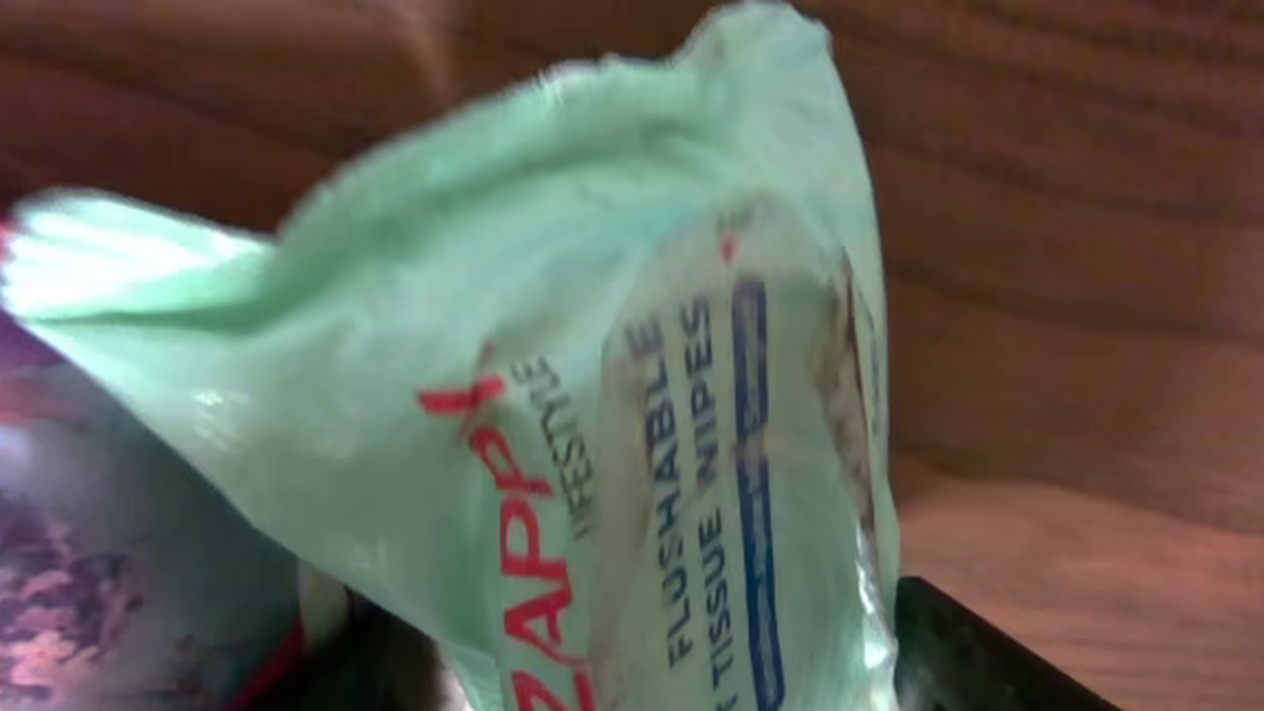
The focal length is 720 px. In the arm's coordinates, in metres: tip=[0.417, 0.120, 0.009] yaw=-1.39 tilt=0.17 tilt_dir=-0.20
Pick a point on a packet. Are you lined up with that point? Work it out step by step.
Packet: at (516, 386)
Going straight down, the gripper lands at: (628, 655)
Gap right in the image ≈ -0.011 m
Gap up in the image ≈ 0.043 m
Image right, in the arm's axes = (cos(yaw), sin(yaw)) = (cos(-1.39), sin(-1.39)) = (0.180, -0.984)
Image up, in the arm's axes = (-sin(yaw), cos(yaw)) = (0.984, 0.180)
Move = gap right × image right + gap up × image up = -0.011 × (0.180, -0.984) + 0.043 × (0.984, 0.180) = (0.040, 0.019) m
New position = tip + move = (0.417, 0.120) + (0.040, 0.019) = (0.457, 0.139) m
Length of the move = √(0.040² + 0.019²) = 0.044 m
Lined up (within 0.02 m)? 0.044 ≥ 0.02, so no
